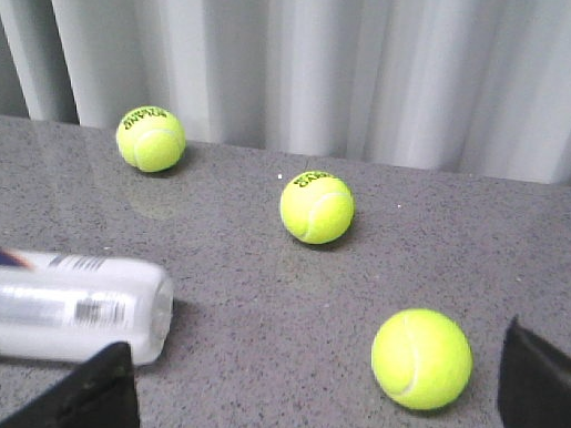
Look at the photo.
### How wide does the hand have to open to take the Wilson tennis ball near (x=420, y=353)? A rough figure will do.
It measures about 0.07m.

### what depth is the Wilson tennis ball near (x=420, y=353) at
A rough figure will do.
About 0.35m.

